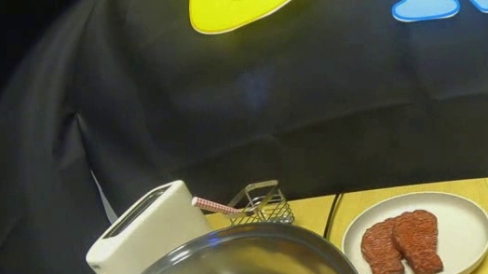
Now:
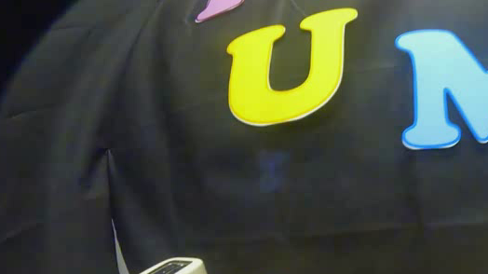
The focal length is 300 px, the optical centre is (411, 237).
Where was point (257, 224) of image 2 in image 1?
[240, 132]
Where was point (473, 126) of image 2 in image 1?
out of view
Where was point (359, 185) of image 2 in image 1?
[348, 66]
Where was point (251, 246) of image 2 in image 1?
[239, 158]
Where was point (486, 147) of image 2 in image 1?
out of view
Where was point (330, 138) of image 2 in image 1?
[307, 24]
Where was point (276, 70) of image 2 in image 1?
out of view
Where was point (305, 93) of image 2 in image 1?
out of view
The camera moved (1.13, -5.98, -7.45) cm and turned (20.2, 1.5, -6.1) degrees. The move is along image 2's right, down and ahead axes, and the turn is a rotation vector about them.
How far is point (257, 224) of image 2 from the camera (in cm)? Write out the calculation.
Match in image 1: (240, 132)
Lens distortion: too large to triangulate
Estimated depth ~ 66.7 cm
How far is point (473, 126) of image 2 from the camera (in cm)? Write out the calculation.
Match in image 1: out of view, so can't triangulate
Estimated depth ~ 56.3 cm
